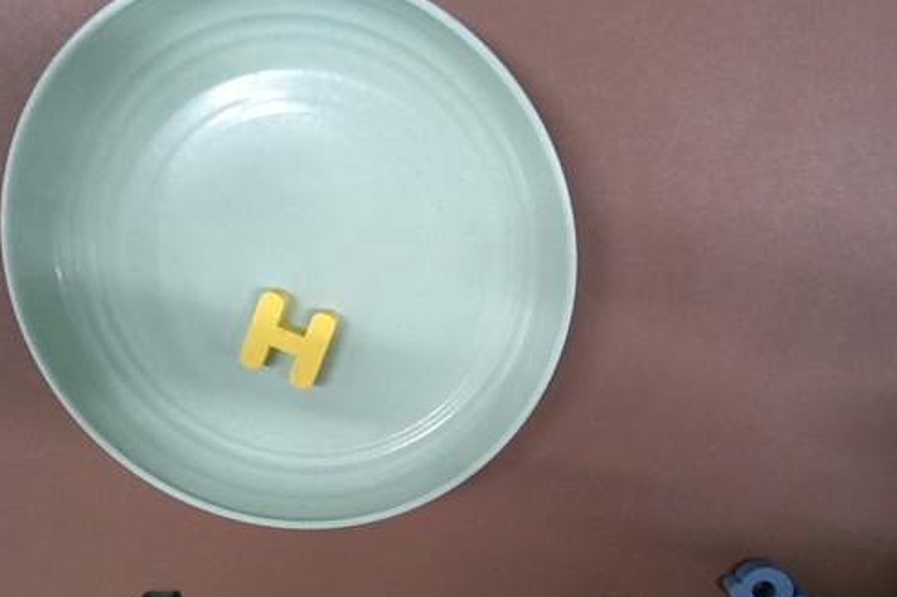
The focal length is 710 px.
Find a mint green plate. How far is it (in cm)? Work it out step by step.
Position in the image: (267, 122)
Edges: (2, 241), (574, 241)
Size in pixels = 574 - 2 = 572 px
Real size ≈ 19.6 cm
Distance = focal length · real size / size in pixels = 710 · 19.6 / 572 = 24.3 cm
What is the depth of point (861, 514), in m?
0.296
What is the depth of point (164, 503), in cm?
30.2
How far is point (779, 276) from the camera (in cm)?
26.4
